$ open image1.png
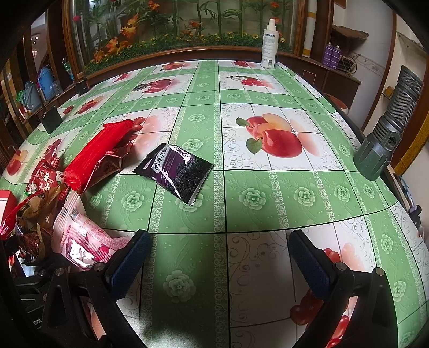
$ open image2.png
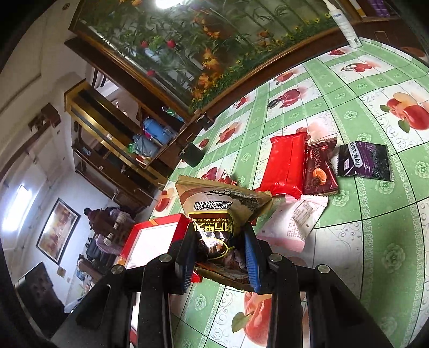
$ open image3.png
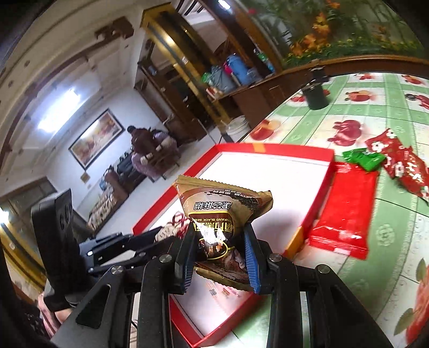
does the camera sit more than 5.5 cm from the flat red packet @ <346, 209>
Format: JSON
{"estimate": true}
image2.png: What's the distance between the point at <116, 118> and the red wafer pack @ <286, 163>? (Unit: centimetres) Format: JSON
{"estimate_cm": 249.9}
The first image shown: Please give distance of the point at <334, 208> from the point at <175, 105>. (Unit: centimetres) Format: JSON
{"estimate_cm": 25.2}
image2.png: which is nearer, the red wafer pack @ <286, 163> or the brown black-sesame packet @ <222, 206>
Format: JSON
{"estimate": "brown black-sesame packet"}
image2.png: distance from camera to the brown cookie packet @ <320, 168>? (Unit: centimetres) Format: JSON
{"estimate_cm": 15.2}
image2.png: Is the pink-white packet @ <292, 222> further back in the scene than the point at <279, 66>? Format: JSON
{"estimate": false}
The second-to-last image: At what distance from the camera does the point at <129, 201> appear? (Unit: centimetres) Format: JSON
{"estimate_cm": 390.9}
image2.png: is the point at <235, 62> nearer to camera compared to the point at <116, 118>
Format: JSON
{"estimate": true}
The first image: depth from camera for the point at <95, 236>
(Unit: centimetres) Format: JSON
{"estimate_cm": 8.8}
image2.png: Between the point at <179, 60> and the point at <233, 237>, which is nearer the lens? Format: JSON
{"estimate": "point at <233, 237>"}
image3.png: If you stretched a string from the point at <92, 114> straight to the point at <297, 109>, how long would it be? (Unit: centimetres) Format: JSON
{"estimate_cm": 533.1}
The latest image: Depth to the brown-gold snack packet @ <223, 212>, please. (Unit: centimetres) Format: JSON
{"estimate_cm": 11.0}
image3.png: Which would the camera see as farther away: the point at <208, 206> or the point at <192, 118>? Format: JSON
{"estimate": "point at <192, 118>"}
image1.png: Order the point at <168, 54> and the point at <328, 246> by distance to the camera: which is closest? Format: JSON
{"estimate": "point at <328, 246>"}
